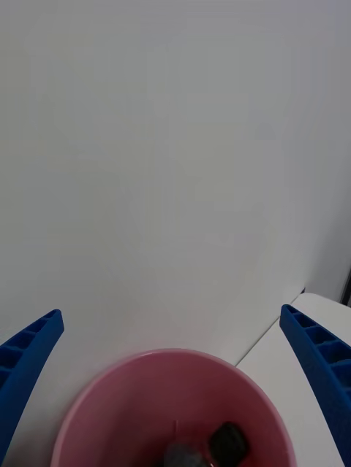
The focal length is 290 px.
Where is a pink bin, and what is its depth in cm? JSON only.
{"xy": [134, 411], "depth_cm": 27.5}
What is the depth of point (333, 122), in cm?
49.0
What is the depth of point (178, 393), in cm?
28.7
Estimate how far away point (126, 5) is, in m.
0.165
